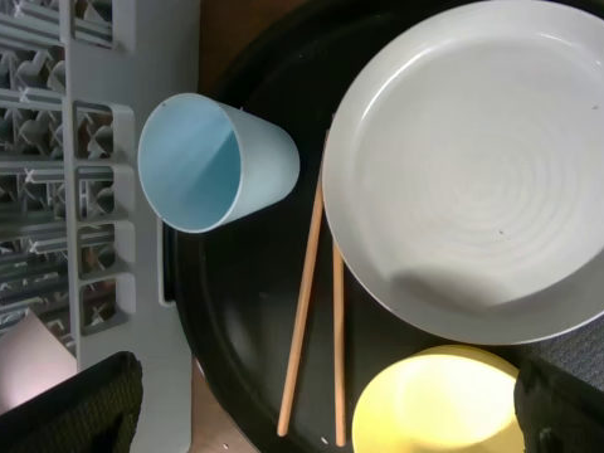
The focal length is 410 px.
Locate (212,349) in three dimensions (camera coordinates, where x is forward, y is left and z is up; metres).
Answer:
(0.351, 0.076, -0.104)

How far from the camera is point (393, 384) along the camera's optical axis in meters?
0.249

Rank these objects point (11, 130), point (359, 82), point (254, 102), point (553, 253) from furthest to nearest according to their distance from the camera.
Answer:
point (11, 130) > point (254, 102) > point (359, 82) > point (553, 253)

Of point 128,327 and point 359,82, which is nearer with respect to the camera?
point 359,82

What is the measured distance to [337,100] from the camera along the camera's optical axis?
274 mm

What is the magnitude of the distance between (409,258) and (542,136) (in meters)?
0.105

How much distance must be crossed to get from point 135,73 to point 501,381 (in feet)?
1.023

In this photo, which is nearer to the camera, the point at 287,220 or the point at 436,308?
the point at 436,308

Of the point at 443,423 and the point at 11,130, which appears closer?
the point at 443,423

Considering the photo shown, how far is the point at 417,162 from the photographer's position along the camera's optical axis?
0.829ft

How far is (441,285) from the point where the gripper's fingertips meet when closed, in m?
0.181

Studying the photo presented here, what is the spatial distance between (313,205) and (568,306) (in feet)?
0.554

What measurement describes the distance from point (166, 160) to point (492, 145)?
0.196m

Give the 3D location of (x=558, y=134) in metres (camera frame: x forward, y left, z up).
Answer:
(0.214, -0.140, 0.051)

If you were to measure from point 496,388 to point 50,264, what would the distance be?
44.1 cm

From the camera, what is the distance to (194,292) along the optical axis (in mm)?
349

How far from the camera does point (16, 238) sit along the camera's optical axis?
0.458 m

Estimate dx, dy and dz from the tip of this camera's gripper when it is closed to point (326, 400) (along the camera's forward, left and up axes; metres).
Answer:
(0.215, -0.014, -0.098)

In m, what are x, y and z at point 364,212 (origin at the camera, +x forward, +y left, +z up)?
(0.271, -0.042, 0.010)

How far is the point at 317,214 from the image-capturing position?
11.39 inches

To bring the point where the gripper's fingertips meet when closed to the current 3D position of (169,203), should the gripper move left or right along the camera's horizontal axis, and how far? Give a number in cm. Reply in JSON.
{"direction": "left", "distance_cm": 8.6}

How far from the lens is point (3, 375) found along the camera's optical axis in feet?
1.012

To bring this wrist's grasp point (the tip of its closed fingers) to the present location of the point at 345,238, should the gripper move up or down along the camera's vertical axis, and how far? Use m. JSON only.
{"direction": "up", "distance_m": 0.027}

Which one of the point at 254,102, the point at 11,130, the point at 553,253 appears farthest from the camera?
the point at 11,130

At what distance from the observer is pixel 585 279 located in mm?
212

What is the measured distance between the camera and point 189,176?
0.869 ft

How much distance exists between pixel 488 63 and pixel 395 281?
0.142 m
